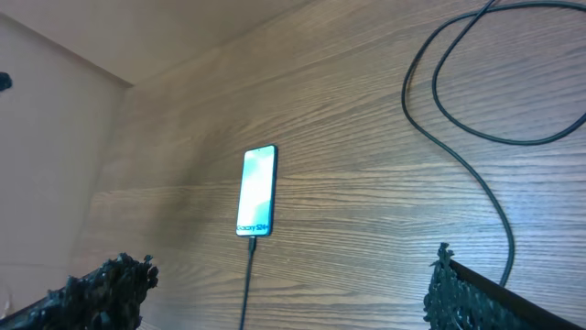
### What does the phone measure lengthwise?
158 millimeters

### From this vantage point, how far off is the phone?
531 millimeters

